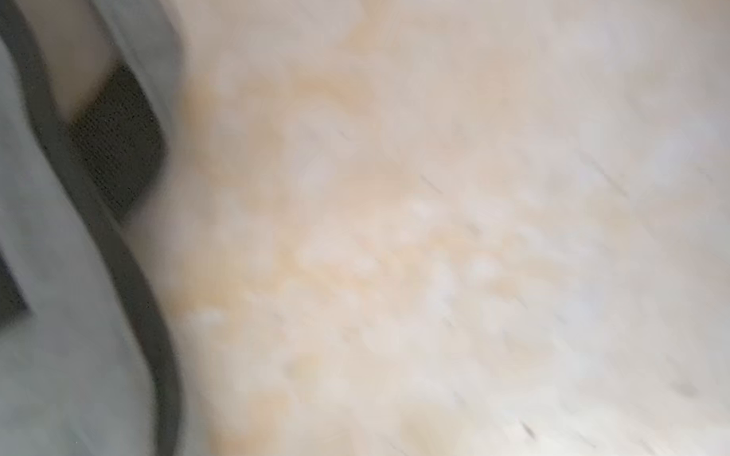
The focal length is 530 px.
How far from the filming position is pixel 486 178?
0.525ft

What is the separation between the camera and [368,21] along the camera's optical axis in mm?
152

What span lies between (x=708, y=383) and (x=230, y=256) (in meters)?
0.130

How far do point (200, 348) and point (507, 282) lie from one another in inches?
3.80

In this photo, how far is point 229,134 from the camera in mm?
160

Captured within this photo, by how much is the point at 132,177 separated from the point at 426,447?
11.9 centimetres

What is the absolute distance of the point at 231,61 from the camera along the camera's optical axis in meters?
0.155

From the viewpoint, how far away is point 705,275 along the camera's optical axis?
6.41 inches

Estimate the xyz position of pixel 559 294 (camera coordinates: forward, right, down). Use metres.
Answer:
(0.166, 0.049, 0.016)

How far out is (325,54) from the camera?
0.505 ft

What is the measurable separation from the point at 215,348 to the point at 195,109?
0.245 feet

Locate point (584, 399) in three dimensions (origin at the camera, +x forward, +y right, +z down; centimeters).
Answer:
(17.1, 5.6, 4.3)

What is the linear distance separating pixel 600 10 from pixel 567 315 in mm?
75

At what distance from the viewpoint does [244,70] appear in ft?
0.510

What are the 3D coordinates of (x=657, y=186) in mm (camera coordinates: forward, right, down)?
(159, 71, -11)

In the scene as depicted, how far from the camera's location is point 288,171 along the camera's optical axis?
16.2 cm

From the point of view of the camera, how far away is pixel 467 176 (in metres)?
0.160

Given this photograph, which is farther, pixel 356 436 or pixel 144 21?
pixel 356 436

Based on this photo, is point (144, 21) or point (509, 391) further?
point (509, 391)

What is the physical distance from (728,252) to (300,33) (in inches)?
4.74
